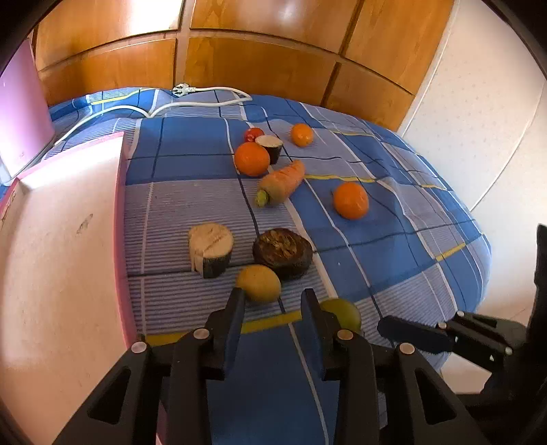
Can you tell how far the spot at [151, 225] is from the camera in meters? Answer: 0.151 m
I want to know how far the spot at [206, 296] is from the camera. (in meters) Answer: 0.128 m
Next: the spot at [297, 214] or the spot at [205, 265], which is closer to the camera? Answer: the spot at [205, 265]
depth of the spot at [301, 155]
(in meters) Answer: 0.275 m
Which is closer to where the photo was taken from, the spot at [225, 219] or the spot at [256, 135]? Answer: the spot at [225, 219]
